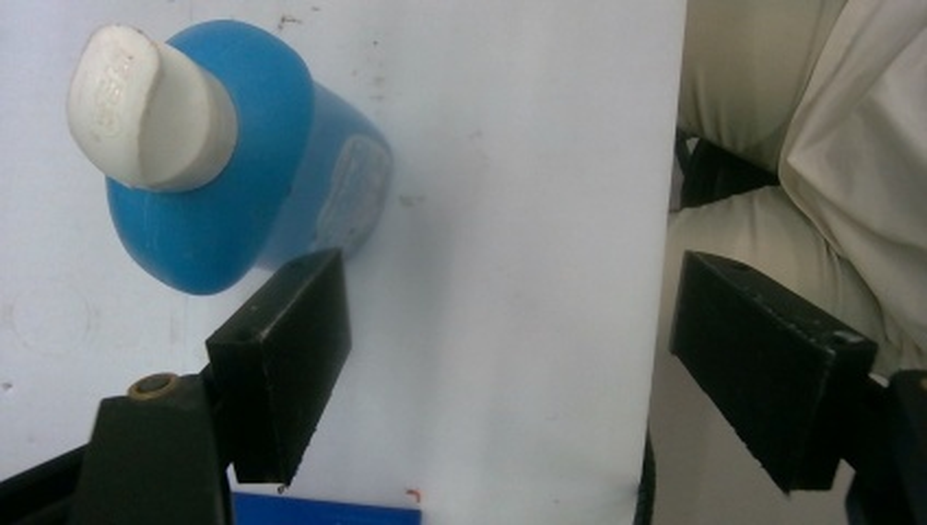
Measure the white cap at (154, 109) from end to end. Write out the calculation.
Physical size: about 3.2 cm
Endpoints: (120, 183), (180, 54)
Apparent size = sqrt((180 - 120)^2 + (183 - 54)^2) = 142 px
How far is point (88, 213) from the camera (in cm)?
29.4
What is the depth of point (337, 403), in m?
0.301
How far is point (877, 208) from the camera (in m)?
0.365
